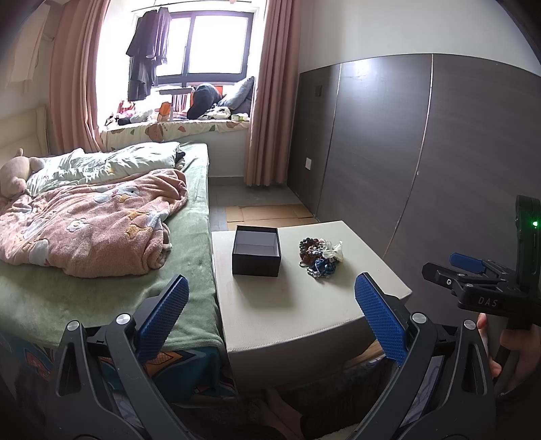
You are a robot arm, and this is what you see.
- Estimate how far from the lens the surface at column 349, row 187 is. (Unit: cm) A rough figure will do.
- 122 centimetres
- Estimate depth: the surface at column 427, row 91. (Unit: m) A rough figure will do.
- 0.56 metres
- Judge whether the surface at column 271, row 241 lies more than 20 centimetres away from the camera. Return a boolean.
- True
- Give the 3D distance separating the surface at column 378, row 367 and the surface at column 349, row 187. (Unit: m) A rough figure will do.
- 1.01 metres
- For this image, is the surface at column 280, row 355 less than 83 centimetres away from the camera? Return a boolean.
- True
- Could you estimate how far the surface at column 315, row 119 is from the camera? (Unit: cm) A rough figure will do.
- 153 centimetres
